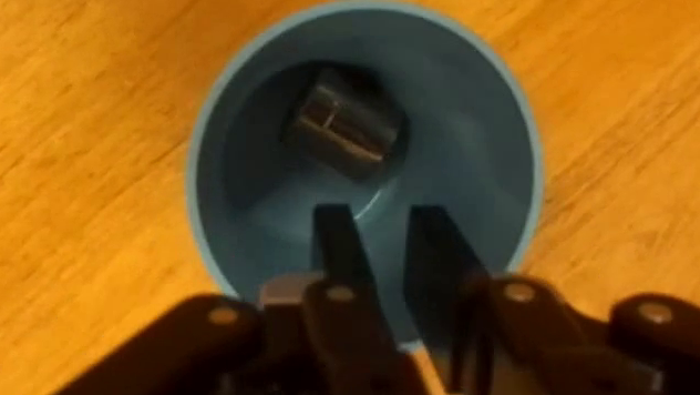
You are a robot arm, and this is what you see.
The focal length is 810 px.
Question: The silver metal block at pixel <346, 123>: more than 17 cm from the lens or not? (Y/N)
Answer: Y

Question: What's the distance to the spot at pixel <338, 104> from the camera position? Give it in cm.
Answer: It's about 23.7 cm away.

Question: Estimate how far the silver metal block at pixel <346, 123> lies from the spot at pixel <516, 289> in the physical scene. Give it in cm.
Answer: Close to 11.4 cm.

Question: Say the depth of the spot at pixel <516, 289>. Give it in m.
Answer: 0.134 m or so.

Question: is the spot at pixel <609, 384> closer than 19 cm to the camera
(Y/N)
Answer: Y

